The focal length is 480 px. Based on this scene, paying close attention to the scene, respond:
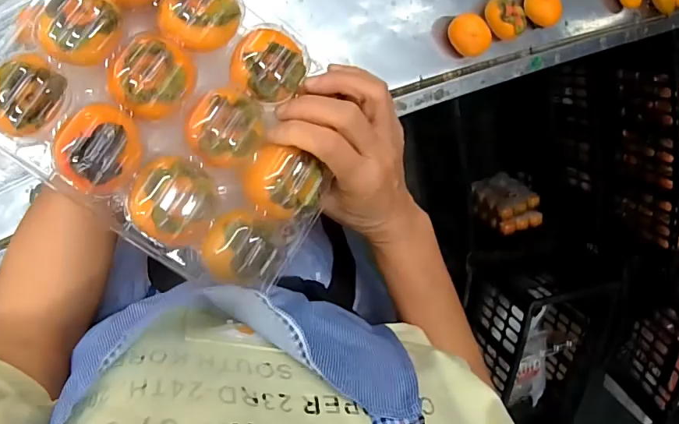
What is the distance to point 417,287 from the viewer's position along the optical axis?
36.3cm

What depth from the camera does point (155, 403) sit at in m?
0.182

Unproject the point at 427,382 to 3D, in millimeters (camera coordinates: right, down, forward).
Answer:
(51, 88, 243)

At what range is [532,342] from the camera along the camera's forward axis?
4.273 ft

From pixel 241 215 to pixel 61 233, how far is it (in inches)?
4.82

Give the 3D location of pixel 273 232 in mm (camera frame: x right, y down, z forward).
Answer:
(-41, 12, 295)

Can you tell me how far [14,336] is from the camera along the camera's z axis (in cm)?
24.5

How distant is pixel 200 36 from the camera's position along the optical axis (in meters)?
0.263

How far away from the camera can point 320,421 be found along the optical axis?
0.202 metres

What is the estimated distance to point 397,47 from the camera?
0.496 m

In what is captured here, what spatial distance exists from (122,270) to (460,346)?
28.6 cm

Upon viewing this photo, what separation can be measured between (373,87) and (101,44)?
0.164 metres

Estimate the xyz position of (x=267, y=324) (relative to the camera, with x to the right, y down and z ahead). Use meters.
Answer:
(-0.036, 0.058, 0.241)

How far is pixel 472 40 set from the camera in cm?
47.4

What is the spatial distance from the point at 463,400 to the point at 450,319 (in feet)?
0.381

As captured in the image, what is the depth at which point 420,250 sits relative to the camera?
14.21 inches

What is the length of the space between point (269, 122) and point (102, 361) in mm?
174
